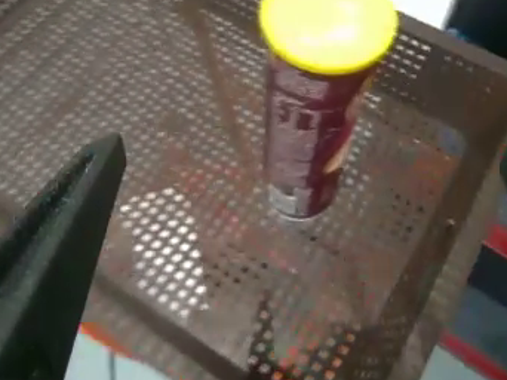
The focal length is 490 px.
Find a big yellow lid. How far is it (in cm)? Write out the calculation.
Location: (328, 11)
Edges: (260, 20), (398, 20)
Apparent span = 398 − 260 = 138 px
Actual span ≈ 7.5 cm
Depth = focal length × actual span / apparent span = 490 × 7.5 / 138 = 26.6 cm
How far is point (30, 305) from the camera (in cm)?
7.8
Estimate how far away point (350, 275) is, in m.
0.422
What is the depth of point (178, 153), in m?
0.473
